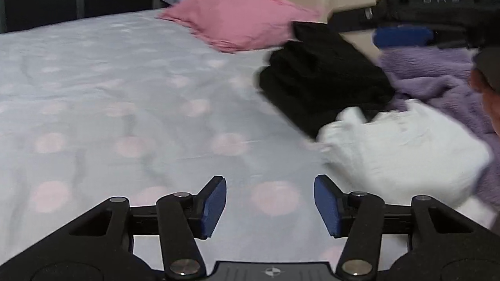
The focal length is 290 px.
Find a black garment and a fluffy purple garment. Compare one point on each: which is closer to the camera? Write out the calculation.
Black garment: pixel (317, 76), depth ≈ 51.4 cm
Fluffy purple garment: pixel (434, 76), depth ≈ 64.8 cm
Comparison: 51.4 < 64.8
Closer: black garment
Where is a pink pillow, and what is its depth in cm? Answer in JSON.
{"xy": [232, 18], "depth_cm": 100.3}
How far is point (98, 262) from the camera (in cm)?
5.3
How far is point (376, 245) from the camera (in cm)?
6.7
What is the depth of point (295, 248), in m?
0.333
